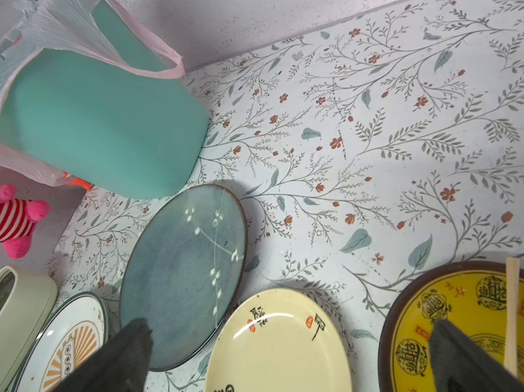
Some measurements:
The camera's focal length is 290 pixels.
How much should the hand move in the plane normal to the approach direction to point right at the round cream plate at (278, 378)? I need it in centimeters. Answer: 1.3 left / 19.2 down
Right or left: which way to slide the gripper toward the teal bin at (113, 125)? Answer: left
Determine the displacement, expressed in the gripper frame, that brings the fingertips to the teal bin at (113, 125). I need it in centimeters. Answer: 23.8 left / 2.7 down / 30.1 forward
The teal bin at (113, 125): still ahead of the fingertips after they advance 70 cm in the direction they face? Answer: no
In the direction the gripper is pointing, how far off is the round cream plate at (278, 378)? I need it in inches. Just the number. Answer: 3.9
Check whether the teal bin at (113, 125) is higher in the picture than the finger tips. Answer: yes
